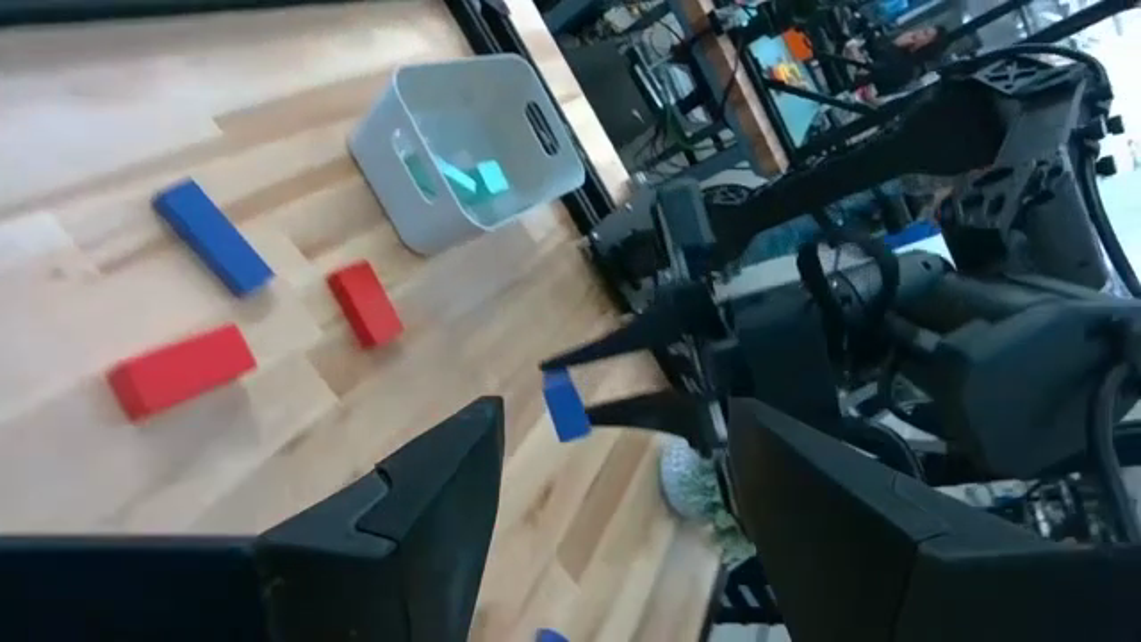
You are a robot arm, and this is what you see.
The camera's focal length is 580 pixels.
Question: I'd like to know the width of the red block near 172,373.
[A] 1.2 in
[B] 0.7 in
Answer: A

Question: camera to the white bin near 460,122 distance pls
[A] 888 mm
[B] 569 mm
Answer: B

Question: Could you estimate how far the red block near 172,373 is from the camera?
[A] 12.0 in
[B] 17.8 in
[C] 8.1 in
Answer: A

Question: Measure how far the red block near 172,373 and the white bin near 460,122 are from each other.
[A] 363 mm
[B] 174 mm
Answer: A

